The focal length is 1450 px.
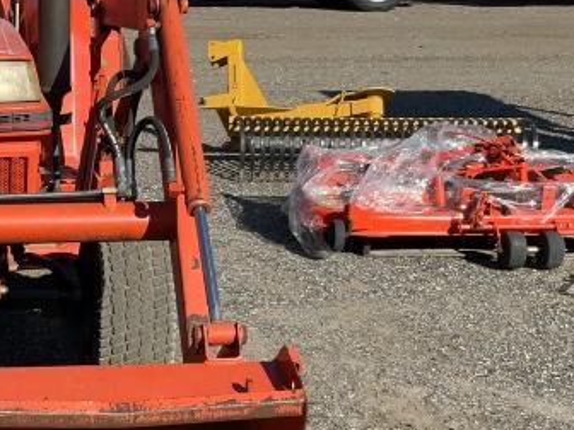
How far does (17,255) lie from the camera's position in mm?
5310

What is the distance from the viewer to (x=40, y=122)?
187 inches

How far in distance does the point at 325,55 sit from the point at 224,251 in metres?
7.42

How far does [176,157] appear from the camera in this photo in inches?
179

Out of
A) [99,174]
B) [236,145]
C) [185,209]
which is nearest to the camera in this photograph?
[185,209]

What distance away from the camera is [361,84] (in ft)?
43.1

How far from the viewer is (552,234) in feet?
23.8

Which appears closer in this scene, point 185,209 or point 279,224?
point 185,209

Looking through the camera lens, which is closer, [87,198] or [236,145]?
[87,198]

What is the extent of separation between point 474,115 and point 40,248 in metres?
7.15

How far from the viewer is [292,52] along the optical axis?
14.7 meters

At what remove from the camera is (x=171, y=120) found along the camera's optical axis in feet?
15.6

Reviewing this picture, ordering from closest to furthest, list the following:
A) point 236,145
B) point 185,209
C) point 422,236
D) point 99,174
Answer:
point 185,209 < point 99,174 < point 422,236 < point 236,145

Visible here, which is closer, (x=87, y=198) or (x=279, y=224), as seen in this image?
(x=87, y=198)

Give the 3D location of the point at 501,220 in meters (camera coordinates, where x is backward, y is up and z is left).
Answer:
(-7.25, -0.03, -1.03)

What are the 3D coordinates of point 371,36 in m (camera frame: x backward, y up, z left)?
(-16.07, 1.92, -0.89)

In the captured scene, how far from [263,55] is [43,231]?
10.3m

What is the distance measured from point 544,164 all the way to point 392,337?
1918mm

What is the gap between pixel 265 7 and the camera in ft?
60.0

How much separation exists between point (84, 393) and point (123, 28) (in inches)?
92.1

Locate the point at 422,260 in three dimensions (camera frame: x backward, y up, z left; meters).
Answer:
(-7.37, -0.23, -0.67)

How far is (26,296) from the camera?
4.96 metres

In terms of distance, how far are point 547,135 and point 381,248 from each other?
13.0 feet
